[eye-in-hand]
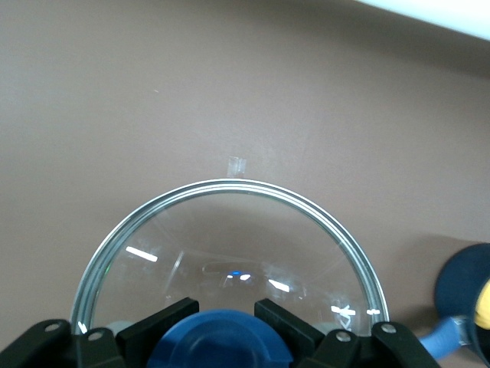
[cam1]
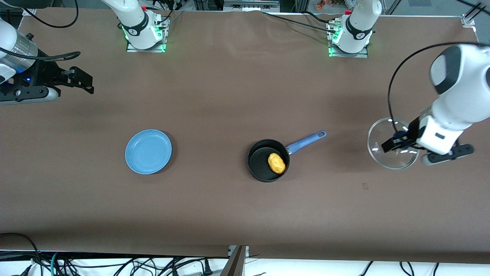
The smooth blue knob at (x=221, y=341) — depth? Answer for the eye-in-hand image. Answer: Roughly 0.113 metres from the viewpoint.
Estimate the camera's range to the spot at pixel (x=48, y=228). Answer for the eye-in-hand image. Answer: 0.421 metres from the camera.
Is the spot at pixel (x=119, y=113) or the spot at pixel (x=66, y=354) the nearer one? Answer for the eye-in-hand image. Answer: The spot at pixel (x=66, y=354) is in front.
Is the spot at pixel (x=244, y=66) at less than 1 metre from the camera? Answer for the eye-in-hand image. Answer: yes
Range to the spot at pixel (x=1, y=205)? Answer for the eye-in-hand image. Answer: 0.418 metres, roughly.
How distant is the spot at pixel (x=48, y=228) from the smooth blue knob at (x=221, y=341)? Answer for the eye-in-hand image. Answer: Straight line: 0.412 metres.
